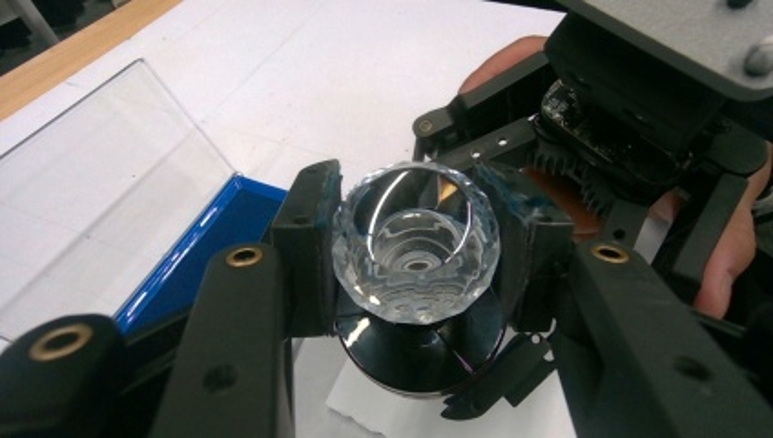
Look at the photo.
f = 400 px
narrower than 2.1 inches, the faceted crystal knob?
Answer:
Yes.
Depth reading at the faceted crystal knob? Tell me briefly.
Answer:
Estimated at 4 inches.
